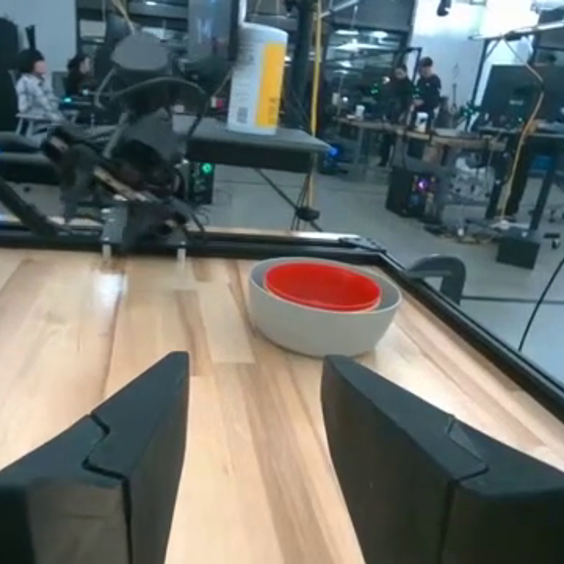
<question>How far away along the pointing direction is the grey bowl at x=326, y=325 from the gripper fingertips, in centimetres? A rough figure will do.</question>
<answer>Close to 34 cm.</answer>
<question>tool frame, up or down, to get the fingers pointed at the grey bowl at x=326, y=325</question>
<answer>You'd move down.</answer>
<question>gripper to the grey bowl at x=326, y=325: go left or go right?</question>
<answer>Right, that's it.</answer>
